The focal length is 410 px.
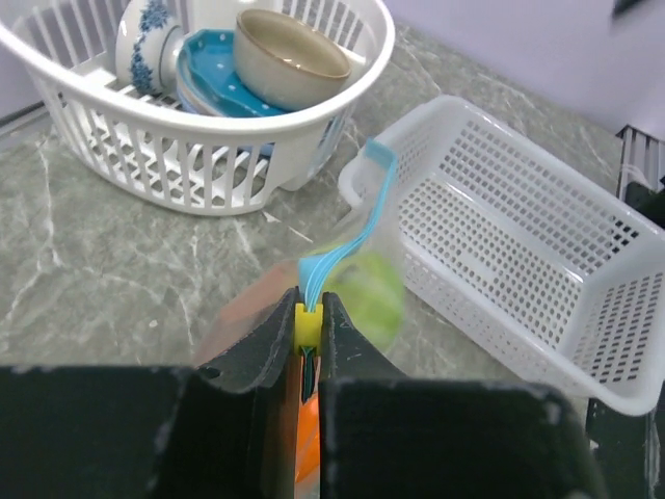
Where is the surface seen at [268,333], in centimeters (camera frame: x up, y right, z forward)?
(-2.0, -1.6, 10.1)

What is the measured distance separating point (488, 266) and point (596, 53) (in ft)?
1.791

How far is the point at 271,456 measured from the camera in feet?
0.248

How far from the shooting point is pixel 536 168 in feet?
1.699

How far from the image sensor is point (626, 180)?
0.706 m

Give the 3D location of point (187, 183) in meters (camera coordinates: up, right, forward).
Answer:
(0.067, -0.141, 0.397)

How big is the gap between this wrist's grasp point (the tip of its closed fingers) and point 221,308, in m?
0.283

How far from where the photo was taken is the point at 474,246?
0.530m

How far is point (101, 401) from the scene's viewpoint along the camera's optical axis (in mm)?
32

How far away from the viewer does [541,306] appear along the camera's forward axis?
1.638 ft

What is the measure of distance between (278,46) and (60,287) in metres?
0.387

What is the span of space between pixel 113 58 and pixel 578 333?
644 millimetres

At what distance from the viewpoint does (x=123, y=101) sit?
1.024 ft

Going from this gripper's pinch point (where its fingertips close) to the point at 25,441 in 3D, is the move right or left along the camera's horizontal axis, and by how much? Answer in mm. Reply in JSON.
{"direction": "left", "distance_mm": 17}

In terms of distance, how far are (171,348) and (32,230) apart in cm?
19.4

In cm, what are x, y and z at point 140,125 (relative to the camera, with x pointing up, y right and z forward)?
(10.3, -15.5, 32.9)

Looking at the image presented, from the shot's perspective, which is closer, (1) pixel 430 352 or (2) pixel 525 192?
(1) pixel 430 352

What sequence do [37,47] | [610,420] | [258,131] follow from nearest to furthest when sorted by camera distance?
[258,131] < [37,47] < [610,420]

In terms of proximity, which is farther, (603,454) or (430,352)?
(430,352)

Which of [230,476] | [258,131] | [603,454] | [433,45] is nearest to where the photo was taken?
[603,454]

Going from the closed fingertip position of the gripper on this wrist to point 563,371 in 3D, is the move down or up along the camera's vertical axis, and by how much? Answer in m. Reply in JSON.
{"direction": "down", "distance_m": 0.084}

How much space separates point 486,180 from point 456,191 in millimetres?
44

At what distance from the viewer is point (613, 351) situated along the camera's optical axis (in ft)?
1.339

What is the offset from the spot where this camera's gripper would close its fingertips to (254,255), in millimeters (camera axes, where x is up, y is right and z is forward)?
(14, -80, 304)

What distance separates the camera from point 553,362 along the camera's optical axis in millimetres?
344

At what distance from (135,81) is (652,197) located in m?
0.751

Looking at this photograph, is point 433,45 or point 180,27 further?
point 433,45
